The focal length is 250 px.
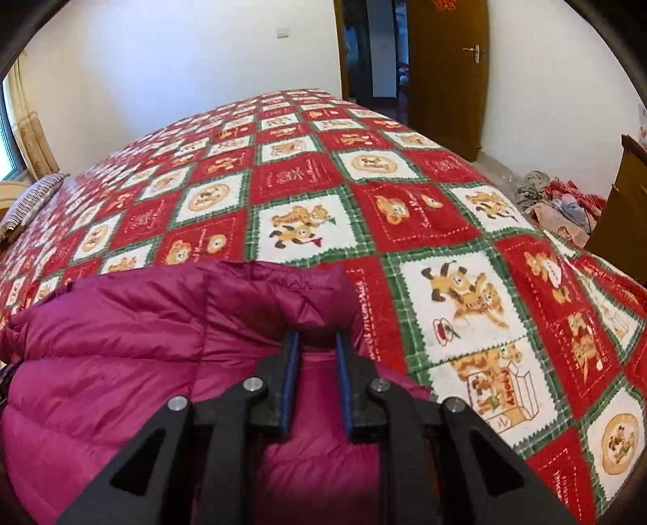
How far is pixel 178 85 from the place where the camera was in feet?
4.10

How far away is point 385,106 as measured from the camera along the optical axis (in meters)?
2.86

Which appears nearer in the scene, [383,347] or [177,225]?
[383,347]

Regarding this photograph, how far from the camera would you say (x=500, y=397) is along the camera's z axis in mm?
88

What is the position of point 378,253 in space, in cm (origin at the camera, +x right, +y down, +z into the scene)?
(4.2, -1.5, 16.4)

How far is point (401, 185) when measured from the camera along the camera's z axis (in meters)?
0.22

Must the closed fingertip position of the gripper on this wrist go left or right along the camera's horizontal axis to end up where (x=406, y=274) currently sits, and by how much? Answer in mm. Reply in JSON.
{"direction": "right", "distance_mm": 56}

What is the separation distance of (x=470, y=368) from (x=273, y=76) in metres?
2.13

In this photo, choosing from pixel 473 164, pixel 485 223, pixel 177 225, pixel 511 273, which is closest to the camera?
pixel 511 273

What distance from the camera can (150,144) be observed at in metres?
0.61

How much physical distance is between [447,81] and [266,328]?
231.9 cm

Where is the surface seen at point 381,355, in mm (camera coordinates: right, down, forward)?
(32, 40, 117)

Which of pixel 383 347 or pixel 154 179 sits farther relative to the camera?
pixel 154 179

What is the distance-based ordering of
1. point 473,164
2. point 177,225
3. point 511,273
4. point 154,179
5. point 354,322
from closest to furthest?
point 354,322
point 511,273
point 177,225
point 154,179
point 473,164

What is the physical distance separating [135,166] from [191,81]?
1552mm

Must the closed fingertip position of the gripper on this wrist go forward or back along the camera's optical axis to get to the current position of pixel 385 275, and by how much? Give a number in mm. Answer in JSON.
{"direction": "forward", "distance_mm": 22}

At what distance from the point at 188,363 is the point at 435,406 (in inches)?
4.35

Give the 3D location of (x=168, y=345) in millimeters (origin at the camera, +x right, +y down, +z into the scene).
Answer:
(-75, 36, 106)

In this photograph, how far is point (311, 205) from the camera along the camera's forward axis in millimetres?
210

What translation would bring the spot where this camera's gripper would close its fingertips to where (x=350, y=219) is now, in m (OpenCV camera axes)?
(0.026, -0.081, 0.063)

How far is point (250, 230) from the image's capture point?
0.20 m

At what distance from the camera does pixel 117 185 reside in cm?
37.2

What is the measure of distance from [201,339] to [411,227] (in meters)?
0.16

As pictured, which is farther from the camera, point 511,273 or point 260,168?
point 260,168

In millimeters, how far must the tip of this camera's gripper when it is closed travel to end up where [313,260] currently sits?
60

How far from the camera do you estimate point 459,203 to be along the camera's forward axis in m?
0.20

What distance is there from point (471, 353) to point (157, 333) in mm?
166
